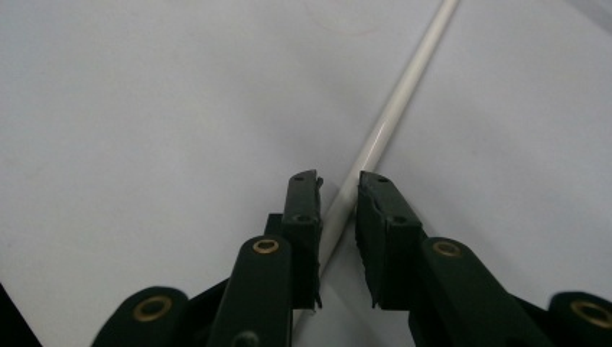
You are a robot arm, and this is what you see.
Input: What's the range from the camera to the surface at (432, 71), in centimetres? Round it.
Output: 13 centimetres.
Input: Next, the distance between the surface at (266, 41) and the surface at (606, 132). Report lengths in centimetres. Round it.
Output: 14 centimetres.
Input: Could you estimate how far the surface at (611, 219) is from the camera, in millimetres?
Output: 111 millimetres.
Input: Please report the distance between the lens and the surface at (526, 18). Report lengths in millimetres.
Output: 135 millimetres.
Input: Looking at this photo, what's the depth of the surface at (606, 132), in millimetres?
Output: 120 millimetres.
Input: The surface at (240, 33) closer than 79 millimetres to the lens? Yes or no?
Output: No.
